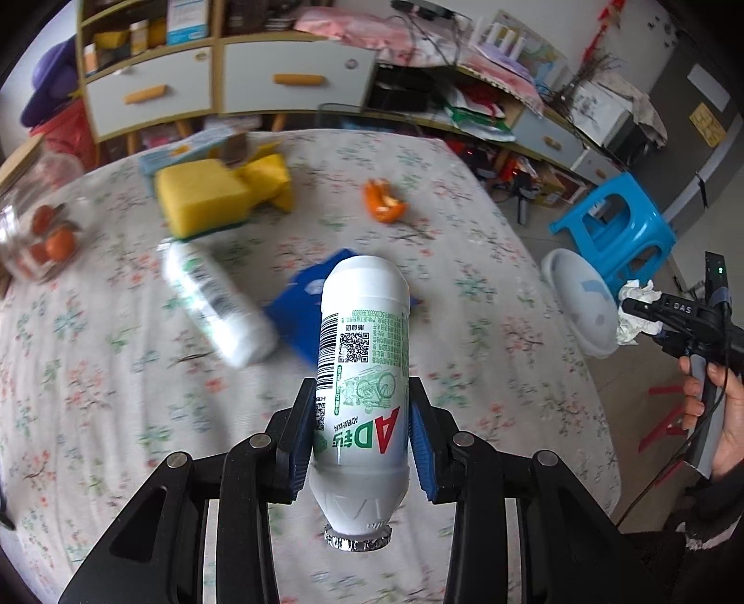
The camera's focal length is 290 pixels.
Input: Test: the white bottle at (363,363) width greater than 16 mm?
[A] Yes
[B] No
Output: A
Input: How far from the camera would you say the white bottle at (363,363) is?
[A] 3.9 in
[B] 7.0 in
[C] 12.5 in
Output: A
